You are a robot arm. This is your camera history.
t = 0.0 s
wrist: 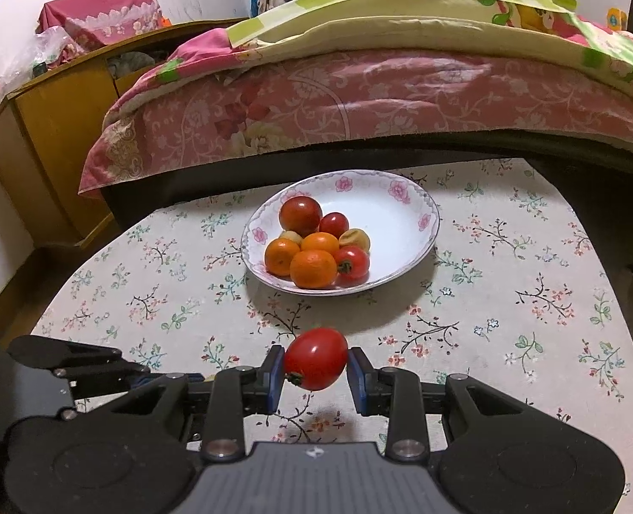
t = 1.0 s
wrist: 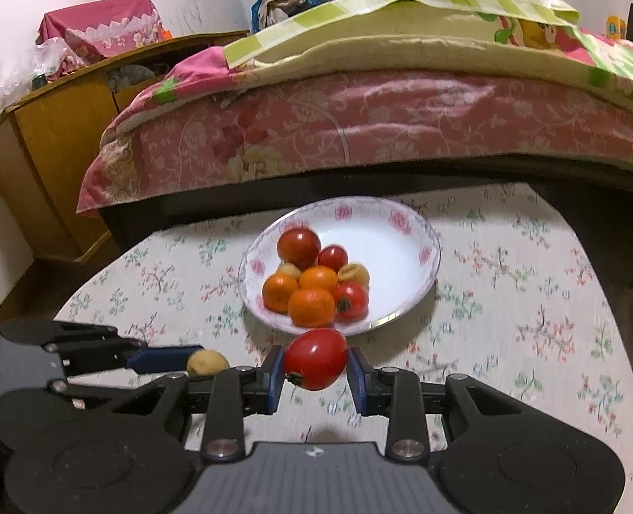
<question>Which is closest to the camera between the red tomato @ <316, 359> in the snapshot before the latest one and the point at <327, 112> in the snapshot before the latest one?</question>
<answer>the red tomato @ <316, 359> in the snapshot before the latest one</answer>
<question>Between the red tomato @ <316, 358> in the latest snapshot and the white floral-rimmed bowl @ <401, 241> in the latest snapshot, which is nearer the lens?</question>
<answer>the red tomato</answer>
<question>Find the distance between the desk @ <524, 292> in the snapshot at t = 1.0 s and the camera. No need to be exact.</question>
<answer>roughly 24 cm</answer>
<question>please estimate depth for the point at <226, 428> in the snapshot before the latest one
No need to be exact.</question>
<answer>roughly 6 cm</answer>
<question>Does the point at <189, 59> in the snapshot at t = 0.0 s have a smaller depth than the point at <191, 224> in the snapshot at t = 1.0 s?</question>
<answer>yep</answer>
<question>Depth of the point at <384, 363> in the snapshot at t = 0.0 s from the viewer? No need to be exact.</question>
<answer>roughly 21 cm</answer>
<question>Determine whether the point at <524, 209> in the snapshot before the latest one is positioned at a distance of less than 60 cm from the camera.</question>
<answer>yep</answer>
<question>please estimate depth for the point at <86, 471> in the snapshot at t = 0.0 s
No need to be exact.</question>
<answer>roughly 4 cm</answer>
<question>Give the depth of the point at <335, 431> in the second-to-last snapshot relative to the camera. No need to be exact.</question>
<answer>roughly 18 cm</answer>
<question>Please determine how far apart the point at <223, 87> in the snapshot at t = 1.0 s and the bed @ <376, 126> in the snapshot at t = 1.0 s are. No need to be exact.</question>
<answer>roughly 19 cm</answer>
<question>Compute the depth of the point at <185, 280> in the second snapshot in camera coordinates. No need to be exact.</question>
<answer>roughly 35 cm</answer>
